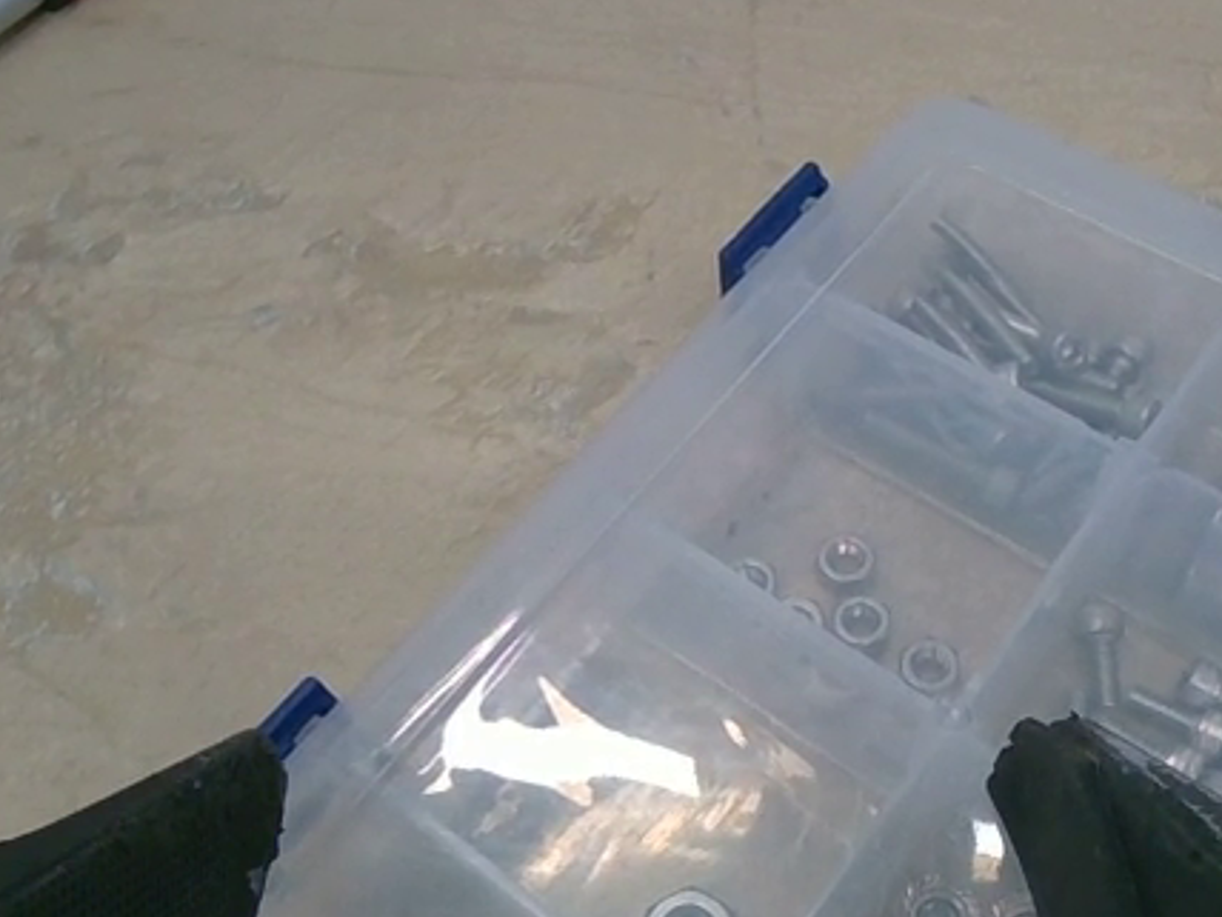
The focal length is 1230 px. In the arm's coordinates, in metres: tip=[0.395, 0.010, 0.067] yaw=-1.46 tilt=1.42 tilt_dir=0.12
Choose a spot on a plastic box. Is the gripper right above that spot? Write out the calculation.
Plastic box: at (626, 741)
Where the gripper would land: (700, 863)
Offset right in the picture ≈ -0.011 m
Offset up in the picture ≈ 0.018 m
Picture right, in the arm's axes = (cos(yaw), sin(yaw)) = (cos(-1.46), sin(-1.46)) = (0.111, -0.994)
Picture up, in the arm's axes = (-sin(yaw), cos(yaw)) = (0.994, 0.111)
Move = offset right × picture right + offset up × picture up = -0.011 × (0.111, -0.994) + 0.018 × (0.994, 0.111) = (0.017, 0.013) m
Target = tip + move = (0.395, 0.010) + (0.017, 0.013) = (0.412, 0.023) m
Distance to move = √(0.017² + 0.013²) = 0.021 m
Lined up (within 0.02 m)? 0.021 ≥ 0.02, so no
